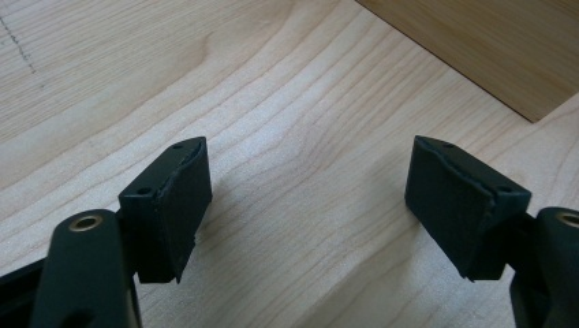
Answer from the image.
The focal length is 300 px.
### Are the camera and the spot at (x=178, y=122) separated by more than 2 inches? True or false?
True

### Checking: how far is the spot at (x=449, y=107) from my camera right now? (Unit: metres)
0.120 metres

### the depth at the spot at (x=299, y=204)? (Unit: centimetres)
10.2 centimetres

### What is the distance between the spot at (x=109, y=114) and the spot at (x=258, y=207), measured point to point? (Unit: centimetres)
7.3 centimetres

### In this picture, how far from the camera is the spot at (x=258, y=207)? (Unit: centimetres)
10.2 centimetres

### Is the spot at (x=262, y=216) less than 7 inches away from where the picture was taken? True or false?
True

